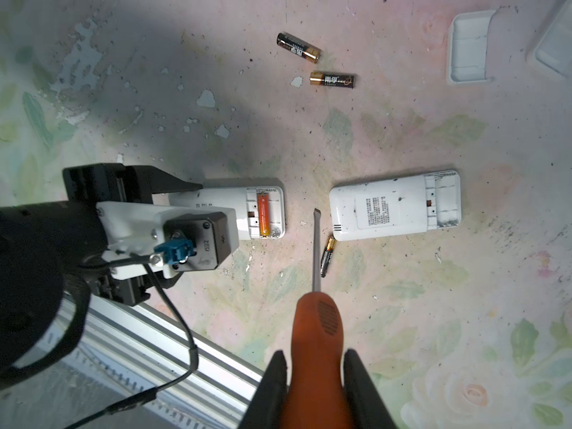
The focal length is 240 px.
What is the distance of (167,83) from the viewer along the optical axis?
287mm

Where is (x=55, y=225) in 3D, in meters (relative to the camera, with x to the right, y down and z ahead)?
(-0.139, 0.006, 0.164)

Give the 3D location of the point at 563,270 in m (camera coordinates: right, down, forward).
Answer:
(0.287, 0.053, 0.216)

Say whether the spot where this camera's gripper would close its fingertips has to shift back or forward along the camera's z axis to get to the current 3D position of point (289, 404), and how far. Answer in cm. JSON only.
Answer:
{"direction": "back", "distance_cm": 2.2}

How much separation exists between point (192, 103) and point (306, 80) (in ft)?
0.417

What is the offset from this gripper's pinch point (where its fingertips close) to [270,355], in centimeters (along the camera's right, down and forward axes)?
(-2.7, 11.1, 20.8)

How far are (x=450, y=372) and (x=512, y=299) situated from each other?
0.104 meters

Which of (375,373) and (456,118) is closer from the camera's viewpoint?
(456,118)

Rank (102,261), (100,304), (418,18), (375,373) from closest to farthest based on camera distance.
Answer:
1. (102,261)
2. (418,18)
3. (375,373)
4. (100,304)

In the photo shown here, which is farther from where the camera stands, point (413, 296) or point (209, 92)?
point (209, 92)

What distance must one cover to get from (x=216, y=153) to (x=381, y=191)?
18.4 centimetres

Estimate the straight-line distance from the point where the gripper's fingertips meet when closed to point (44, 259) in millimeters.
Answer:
110

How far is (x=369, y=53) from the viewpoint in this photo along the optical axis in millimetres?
237

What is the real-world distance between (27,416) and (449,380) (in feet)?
1.965

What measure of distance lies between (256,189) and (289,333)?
16.6cm

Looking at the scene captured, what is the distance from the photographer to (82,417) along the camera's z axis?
37.2cm

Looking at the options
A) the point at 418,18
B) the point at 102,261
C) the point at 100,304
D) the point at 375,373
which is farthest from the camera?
the point at 100,304

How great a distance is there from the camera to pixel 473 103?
0.220 m

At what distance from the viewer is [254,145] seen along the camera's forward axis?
273 millimetres

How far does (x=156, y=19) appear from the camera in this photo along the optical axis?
28.2 cm

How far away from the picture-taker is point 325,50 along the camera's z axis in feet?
0.808

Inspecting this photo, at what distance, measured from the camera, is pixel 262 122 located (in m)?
0.269

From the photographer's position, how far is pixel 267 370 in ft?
0.268

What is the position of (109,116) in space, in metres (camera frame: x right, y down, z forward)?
(-0.200, -0.105, 0.308)

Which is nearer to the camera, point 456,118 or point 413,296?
point 456,118

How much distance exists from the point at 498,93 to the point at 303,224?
0.740 ft

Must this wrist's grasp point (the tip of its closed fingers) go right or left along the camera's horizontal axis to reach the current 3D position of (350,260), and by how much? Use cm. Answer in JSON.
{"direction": "right", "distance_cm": 6.5}
